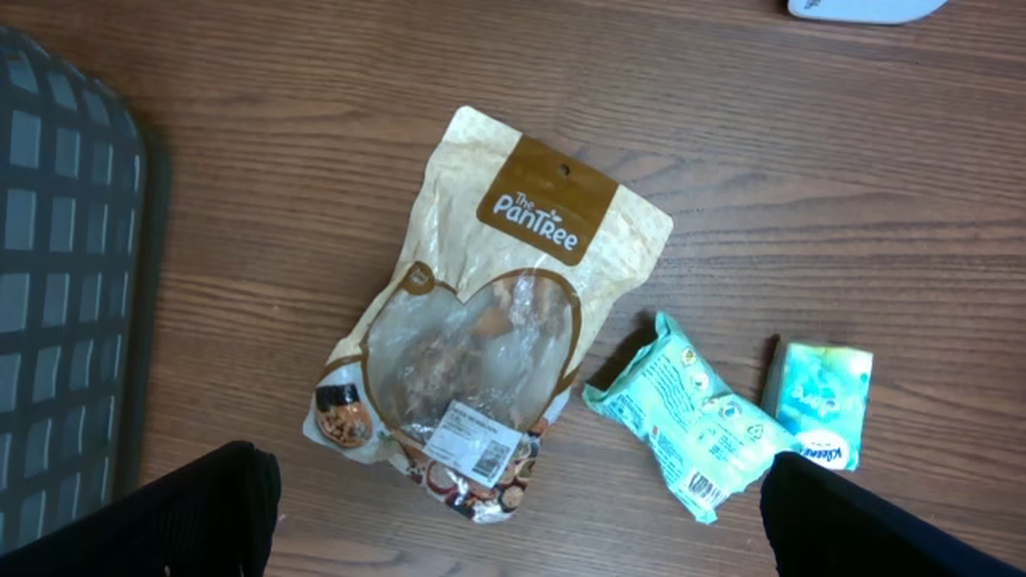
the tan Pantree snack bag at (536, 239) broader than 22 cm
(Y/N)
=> N
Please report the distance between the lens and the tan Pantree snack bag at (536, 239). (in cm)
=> 30.5 cm
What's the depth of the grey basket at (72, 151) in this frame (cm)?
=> 24.9 cm
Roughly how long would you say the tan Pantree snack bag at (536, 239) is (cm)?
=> 21.7 cm
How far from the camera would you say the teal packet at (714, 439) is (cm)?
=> 31.0 cm
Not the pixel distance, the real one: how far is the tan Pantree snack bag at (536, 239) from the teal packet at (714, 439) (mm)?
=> 160 mm
